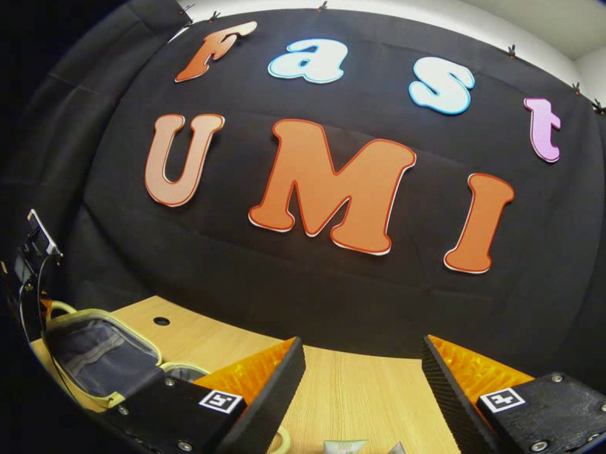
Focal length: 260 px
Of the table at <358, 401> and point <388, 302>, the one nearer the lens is the table at <358, 401>.
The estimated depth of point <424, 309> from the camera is 57.7 centimeters.
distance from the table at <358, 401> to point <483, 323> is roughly 46.1 centimeters
